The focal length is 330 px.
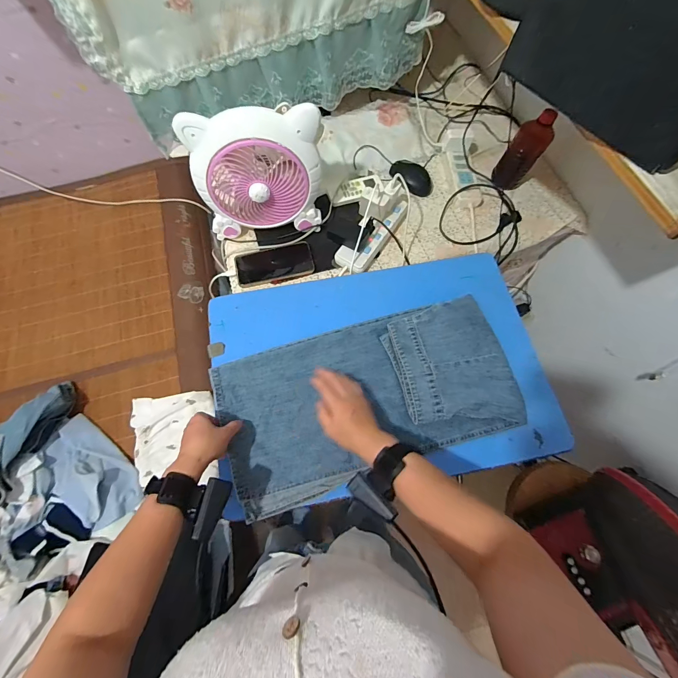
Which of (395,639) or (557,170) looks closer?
(395,639)

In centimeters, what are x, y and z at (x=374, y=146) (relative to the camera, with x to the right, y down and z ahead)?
(8.1, -46.3, 77.2)

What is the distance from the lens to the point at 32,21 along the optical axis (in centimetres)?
70.2

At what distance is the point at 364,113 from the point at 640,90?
22.08 inches

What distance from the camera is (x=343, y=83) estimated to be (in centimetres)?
72.0

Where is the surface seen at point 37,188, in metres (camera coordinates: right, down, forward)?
(-1.044, -0.523, 1.045)

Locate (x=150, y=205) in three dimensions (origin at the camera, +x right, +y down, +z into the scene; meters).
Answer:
(-0.645, -0.456, 1.057)

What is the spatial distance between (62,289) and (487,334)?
1168 millimetres

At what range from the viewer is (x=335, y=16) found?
59.2 centimetres

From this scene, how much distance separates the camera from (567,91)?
0.424 metres

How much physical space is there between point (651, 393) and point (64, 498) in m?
1.313

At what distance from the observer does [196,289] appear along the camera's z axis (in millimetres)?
996

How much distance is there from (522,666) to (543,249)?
0.858 m

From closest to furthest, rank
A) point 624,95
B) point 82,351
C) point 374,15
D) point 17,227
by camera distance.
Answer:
point 624,95, point 374,15, point 82,351, point 17,227

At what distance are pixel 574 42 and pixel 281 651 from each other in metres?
0.647

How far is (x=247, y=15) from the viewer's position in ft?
1.793

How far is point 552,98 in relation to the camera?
1.440 ft

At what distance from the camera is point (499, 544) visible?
332 millimetres

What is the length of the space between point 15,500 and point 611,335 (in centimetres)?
140.4

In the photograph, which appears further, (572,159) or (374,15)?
(572,159)

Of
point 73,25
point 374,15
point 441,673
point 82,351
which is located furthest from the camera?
point 82,351

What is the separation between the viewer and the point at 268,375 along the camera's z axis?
23.33 inches
